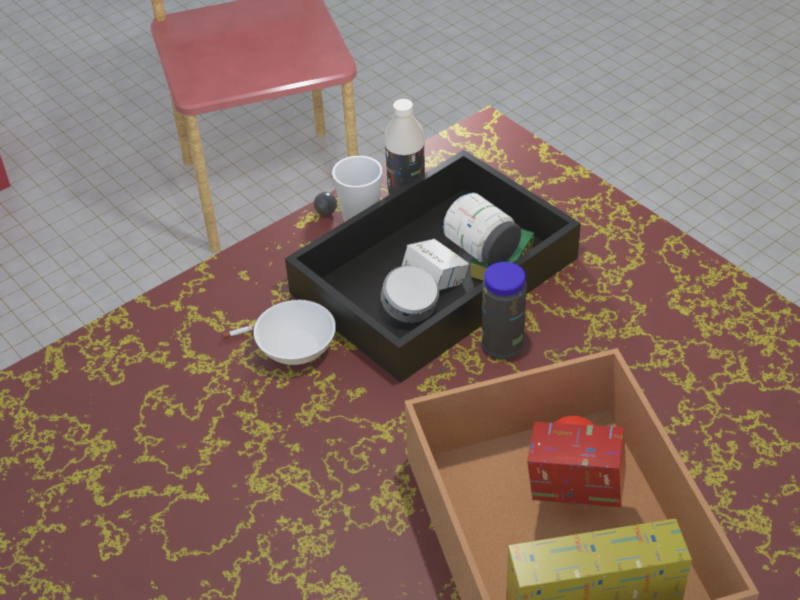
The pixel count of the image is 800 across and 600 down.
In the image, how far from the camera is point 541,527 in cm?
164.5

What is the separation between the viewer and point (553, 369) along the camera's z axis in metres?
1.685

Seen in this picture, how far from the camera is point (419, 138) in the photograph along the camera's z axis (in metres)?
2.030

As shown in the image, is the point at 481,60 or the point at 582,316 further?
the point at 481,60

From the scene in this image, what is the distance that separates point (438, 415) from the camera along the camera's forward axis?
5.516ft

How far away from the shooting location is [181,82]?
2.976m

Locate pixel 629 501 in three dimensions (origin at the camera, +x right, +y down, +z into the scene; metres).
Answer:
(0.303, 0.266, 1.669)

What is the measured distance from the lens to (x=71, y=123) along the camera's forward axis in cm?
365.0

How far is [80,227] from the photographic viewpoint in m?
3.322

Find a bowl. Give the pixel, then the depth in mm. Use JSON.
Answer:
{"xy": [294, 331], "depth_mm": 1911}

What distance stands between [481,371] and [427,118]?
1.866 meters

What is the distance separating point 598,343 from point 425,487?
0.392 metres

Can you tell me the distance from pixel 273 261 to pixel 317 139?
1572 millimetres

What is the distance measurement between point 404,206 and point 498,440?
0.474 m

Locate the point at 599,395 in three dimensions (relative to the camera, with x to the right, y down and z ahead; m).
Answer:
(0.277, 0.132, 1.753)

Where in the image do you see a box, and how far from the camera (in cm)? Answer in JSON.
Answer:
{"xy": [437, 262], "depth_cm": 193.2}

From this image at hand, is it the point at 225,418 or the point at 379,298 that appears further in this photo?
the point at 379,298

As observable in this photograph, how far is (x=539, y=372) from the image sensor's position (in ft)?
5.515
